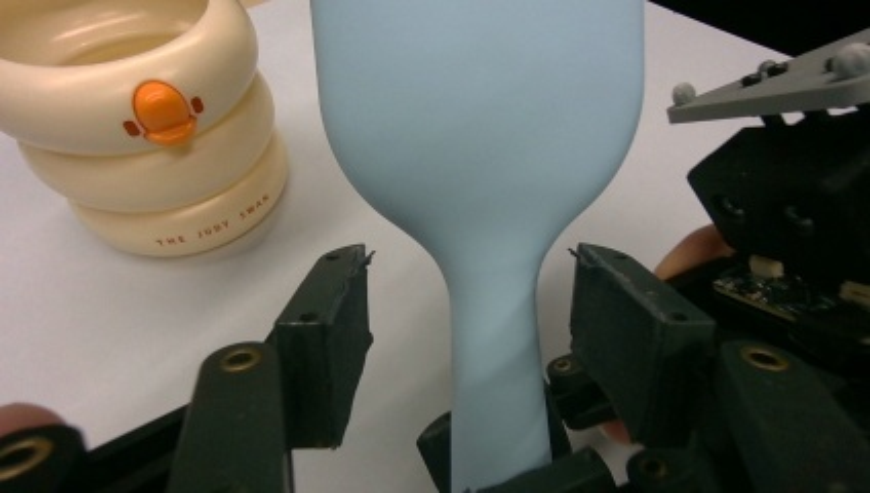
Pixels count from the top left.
Identify the handle and give its position relative to the camera as x, y, z in meters, using the axes x right, y down, z forward. -> (0.012, 0.013, 0.091)
If the camera's axes are x right, y down, z forward, what are the coordinates of the orange duck bill relative to the camera, in meters? -> (-0.094, -0.046, 0.154)
